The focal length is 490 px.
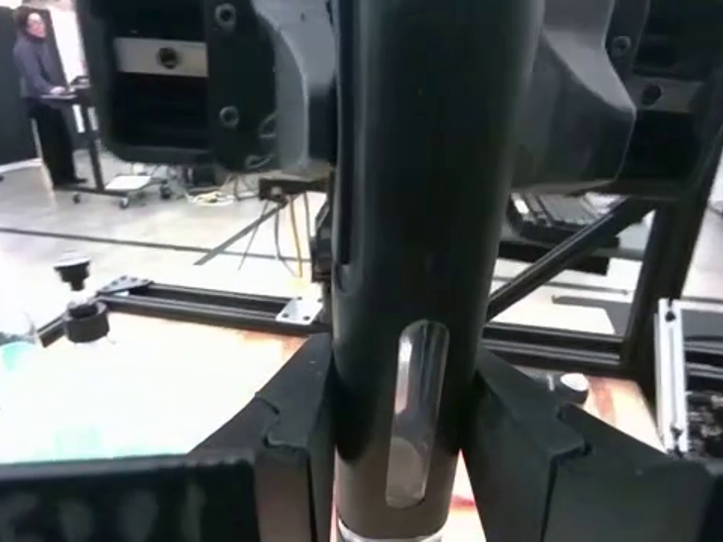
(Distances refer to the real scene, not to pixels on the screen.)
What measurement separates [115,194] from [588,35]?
177.92 inches

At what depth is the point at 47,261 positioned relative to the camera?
3017 millimetres

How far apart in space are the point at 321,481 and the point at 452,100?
0.187 feet

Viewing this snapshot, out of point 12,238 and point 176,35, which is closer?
point 176,35

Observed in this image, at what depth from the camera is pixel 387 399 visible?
0.273 feet

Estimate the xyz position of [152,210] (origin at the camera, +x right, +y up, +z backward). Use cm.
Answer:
(-170.7, 49.8, -397.2)

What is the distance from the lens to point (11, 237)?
337.9cm

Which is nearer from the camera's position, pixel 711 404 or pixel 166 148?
pixel 166 148

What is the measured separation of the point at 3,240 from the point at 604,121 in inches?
160.98

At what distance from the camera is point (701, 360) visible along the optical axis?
58.0cm

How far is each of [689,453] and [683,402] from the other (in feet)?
0.159

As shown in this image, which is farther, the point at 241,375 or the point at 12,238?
the point at 12,238

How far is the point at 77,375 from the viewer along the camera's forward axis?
370 mm

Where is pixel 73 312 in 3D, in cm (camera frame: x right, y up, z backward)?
(-20.9, -3.0, -34.9)

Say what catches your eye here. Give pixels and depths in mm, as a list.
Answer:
- black handle (417,226): 72 mm

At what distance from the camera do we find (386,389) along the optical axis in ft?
0.270

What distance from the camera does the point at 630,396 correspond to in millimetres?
545

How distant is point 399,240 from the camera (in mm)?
73
